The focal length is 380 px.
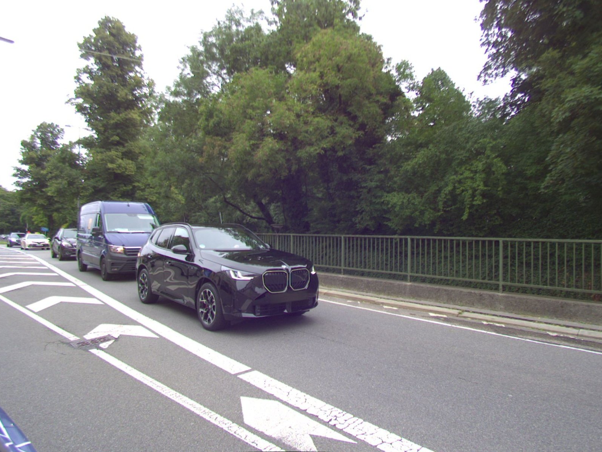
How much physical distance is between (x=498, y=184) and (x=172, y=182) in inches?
609

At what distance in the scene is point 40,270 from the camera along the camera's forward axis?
14.8 metres

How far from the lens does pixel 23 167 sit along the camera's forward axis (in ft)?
162

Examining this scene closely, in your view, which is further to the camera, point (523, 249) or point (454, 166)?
point (454, 166)

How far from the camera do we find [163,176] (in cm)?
2152

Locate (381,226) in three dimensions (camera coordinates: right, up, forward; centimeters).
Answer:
(344, -4, 1611)

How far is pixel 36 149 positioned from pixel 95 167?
19.4 m

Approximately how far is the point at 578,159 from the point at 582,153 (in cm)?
20

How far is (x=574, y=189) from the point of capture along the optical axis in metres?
11.4

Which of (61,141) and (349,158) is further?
(61,141)

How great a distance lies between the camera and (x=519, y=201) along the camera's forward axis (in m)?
12.1

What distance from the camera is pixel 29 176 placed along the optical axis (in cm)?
4889

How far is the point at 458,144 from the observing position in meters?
12.1

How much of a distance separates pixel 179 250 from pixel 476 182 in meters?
8.96

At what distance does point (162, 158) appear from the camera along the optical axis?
19952 mm

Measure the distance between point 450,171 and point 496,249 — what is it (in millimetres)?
3051

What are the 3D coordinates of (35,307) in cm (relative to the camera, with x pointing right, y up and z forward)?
(-532, -158, 739)

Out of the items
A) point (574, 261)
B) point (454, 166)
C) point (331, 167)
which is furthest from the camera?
point (331, 167)

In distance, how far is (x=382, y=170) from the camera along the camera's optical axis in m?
14.8

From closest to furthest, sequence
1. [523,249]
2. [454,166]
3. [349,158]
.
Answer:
[523,249] → [454,166] → [349,158]

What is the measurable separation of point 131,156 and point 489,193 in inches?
1332

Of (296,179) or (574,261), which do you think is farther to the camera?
(296,179)

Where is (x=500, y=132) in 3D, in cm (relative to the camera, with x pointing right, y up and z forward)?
(648, 296, 1240)
